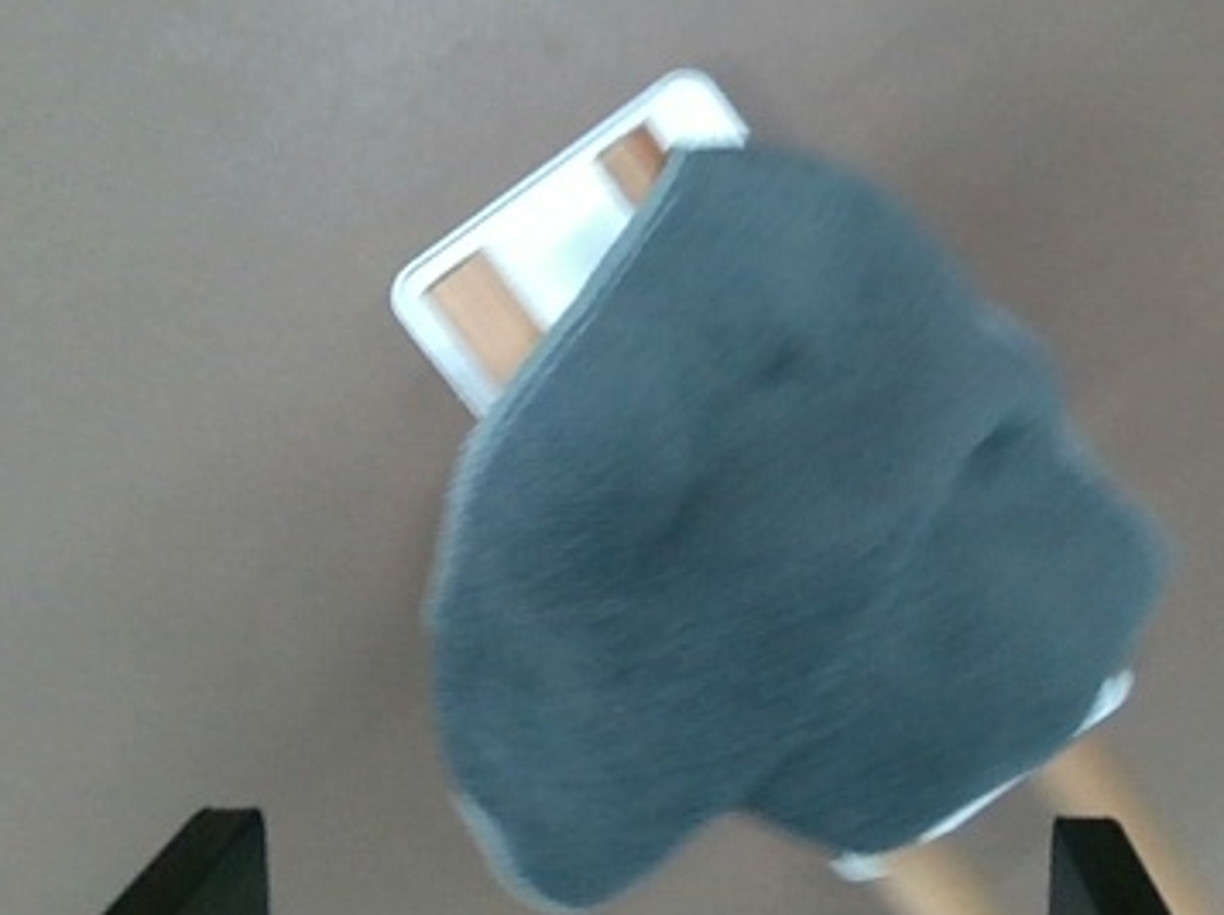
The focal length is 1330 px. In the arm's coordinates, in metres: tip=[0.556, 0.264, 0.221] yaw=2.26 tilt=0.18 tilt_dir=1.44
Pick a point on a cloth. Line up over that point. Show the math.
Cloth: at (773, 536)
Where the gripper would land: (630, 543)
Gap right in the picture ≈ 0.028 m
Gap up in the picture ≈ 0.000 m
Picture right, in the arm's axes = (cos(yaw), sin(yaw)) = (cos(2.26), sin(2.26)) = (-0.636, 0.772)
Picture up, in the arm's axes = (-sin(yaw), cos(yaw)) = (-0.772, -0.636)
Move = gap right × picture right + gap up × picture up = 0.028 × (-0.636, 0.772) + 0.000 × (-0.772, -0.636) = (-0.018, 0.022) m
New position = tip + move = (0.556, 0.264) + (-0.018, 0.022) = (0.538, 0.286) m
Distance to move = √((-0.018)² + 0.022²) = 0.028 m
Lined up before the move (within 0.02 m)? 0.028 ≥ 0.02, so no
